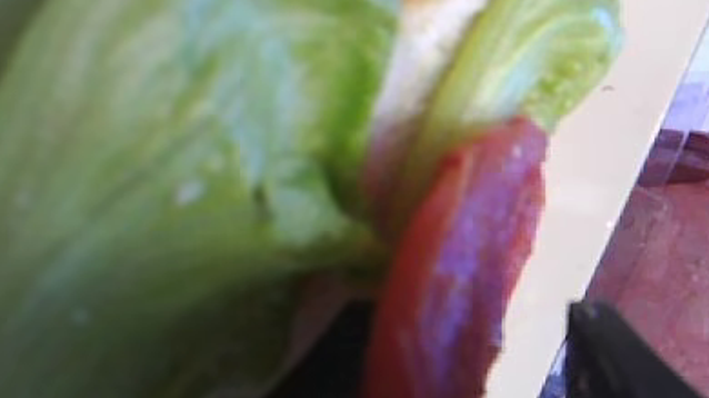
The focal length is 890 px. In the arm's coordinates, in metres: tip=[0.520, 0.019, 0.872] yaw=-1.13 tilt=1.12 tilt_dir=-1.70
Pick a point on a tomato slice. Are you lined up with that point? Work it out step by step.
Tomato slice: at (439, 386)
Where the gripper would land if it went straight down: (302, 271)
Error right in the image ≈ -0.013 m, ignoring height (the point only appears right of the landing spot because of the viewpoint)
Error up in the image ≈ 0.018 m, ignoring height (the point only appears below the landing spot because of the viewpoint)
Image right, in the arm's axes = (cos(yaw), sin(yaw)) = (cos(-1.13), sin(-1.13)) = (0.427, -0.904)
Image up, in the arm's axes = (-sin(yaw), cos(yaw)) = (0.904, 0.427)
Move = error right × image right + error up × image up = -0.013 × (0.427, -0.904) + 0.018 × (0.904, 0.427) = (0.011, 0.019) m
Goal = tip + move = (0.520, 0.019) + (0.011, 0.019) = (0.531, 0.038) m
Distance to move = √(0.011² + 0.019²) = 0.022 m
Lined up (within 0.02 m)? 0.022 ≥ 0.02, so no
